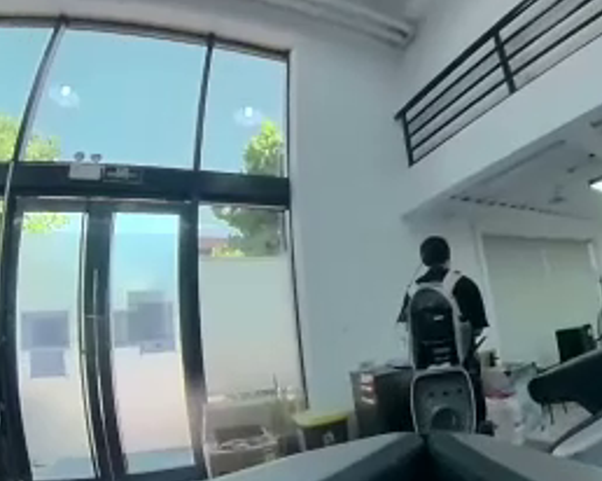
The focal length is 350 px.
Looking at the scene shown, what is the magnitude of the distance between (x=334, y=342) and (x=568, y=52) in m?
3.94

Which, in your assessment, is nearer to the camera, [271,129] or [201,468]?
[201,468]

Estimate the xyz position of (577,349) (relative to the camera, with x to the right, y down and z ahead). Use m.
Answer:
(4.316, 1.780, 4.274)

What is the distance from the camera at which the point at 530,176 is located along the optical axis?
3.93 metres

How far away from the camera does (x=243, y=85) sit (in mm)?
4815

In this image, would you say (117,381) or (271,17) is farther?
(271,17)

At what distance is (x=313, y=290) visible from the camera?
13.334ft

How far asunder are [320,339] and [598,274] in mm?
6423

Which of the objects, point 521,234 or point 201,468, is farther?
point 521,234

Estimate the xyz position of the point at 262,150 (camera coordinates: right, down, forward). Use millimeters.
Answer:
(-512, -1140, 4626)

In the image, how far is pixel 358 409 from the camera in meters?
3.18

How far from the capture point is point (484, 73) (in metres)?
3.46

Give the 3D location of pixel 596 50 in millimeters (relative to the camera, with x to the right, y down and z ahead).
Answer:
(2266, -1672, 2016)

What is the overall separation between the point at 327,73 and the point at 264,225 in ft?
7.86

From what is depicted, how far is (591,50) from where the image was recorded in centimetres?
205.7

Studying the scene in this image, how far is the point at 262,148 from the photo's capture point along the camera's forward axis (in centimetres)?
463.7

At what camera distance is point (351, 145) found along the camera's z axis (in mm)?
4687

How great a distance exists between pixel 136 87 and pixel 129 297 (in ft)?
8.27

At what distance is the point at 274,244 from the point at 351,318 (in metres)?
1.26

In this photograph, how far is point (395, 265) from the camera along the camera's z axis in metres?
4.41

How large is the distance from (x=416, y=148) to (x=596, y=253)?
17.004ft
